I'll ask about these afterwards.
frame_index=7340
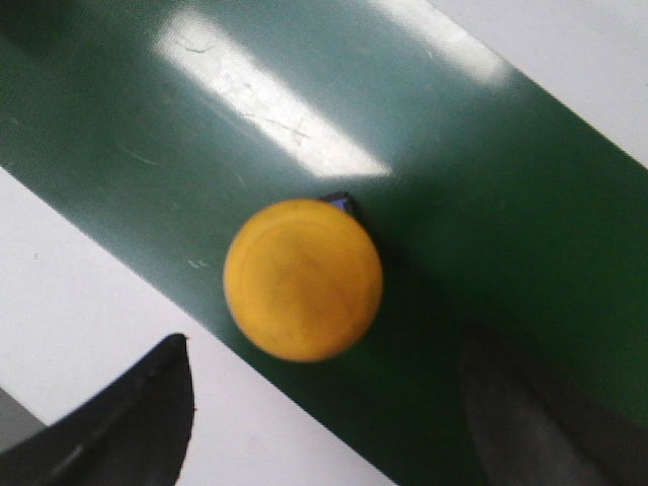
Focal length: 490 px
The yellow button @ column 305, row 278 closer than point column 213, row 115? Yep
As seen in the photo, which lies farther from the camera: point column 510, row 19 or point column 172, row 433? point column 510, row 19
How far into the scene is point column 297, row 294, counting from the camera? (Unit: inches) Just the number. 4.7
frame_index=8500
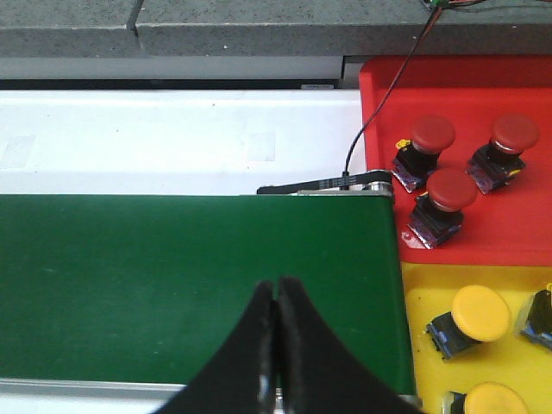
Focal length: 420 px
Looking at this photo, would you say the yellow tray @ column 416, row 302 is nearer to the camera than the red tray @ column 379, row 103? Yep
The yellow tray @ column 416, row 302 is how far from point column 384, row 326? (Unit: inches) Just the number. 3.4
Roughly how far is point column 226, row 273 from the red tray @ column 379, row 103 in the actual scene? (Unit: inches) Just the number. 9.2
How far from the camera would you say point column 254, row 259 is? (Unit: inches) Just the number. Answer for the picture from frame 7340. 4.8
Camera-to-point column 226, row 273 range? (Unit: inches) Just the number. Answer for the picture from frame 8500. 12.4
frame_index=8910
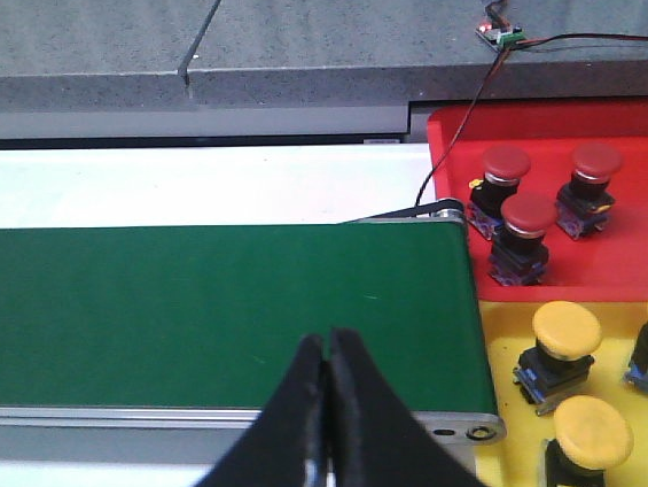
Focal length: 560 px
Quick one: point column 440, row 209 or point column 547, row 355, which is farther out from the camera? point column 440, row 209
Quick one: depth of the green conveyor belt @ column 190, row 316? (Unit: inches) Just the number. 14.5
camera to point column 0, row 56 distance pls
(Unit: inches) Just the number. 23.4
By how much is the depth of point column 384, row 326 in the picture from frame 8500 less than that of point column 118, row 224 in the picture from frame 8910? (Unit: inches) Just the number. 10.1
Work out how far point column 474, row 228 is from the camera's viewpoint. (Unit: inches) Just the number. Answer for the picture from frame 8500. 15.3
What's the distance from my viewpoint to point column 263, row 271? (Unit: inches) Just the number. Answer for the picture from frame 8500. 12.3
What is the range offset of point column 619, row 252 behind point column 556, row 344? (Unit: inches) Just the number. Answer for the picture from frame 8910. 5.5
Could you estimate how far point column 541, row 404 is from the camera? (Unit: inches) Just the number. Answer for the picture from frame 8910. 14.2
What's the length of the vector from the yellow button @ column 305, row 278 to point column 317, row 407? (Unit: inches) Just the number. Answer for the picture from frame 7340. 3.8
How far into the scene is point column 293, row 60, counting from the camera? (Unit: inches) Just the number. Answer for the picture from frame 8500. 19.0
